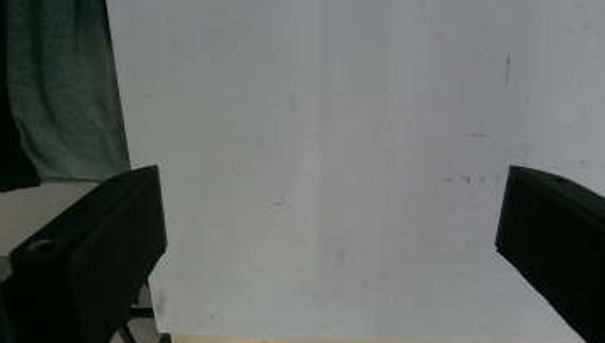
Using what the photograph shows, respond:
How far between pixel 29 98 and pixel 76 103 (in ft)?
0.122

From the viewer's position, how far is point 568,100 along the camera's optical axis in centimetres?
20.9

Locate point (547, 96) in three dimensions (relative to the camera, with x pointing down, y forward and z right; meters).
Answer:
(-0.043, 0.210, 0.141)

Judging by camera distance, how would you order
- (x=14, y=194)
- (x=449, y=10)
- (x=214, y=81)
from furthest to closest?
1. (x=14, y=194)
2. (x=214, y=81)
3. (x=449, y=10)

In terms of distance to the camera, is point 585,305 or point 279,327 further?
point 279,327

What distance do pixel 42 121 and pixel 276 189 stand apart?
24.5cm

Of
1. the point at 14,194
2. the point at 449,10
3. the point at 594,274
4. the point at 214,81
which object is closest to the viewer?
the point at 594,274

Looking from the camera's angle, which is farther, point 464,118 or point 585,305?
point 464,118

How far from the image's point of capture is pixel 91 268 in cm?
6.4

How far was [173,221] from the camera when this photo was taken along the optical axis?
0.249 metres

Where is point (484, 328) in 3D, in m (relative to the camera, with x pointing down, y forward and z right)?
(0.105, 0.249, 0.122)

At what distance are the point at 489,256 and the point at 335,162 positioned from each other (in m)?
0.116

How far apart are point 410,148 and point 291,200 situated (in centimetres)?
8.2

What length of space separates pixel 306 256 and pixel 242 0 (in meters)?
0.166

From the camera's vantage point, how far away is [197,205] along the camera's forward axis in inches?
9.64

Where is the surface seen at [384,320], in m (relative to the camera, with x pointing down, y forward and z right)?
(0.102, 0.254, 0.056)

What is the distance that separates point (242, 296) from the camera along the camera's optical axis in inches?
10.19

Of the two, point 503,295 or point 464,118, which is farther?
point 503,295

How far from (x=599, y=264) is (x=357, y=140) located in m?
0.163

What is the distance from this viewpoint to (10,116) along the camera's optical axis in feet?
1.040

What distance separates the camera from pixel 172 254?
256 mm

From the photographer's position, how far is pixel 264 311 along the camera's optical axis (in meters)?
0.260

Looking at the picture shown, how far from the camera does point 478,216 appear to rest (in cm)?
23.0
